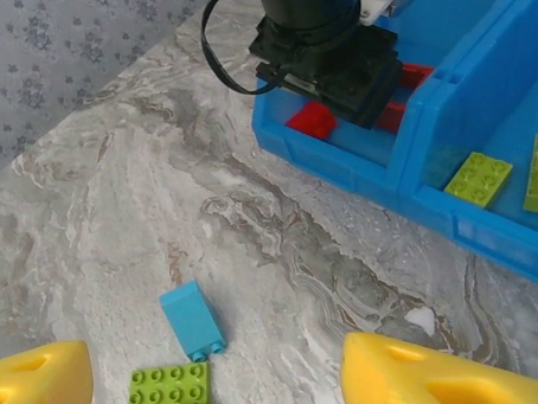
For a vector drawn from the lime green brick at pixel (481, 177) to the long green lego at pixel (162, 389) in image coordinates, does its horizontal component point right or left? left
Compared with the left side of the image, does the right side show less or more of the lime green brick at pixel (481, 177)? more
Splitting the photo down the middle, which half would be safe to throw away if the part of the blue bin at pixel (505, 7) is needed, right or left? left
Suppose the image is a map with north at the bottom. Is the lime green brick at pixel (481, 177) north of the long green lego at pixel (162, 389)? no
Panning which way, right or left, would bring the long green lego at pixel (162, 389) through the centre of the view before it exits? left
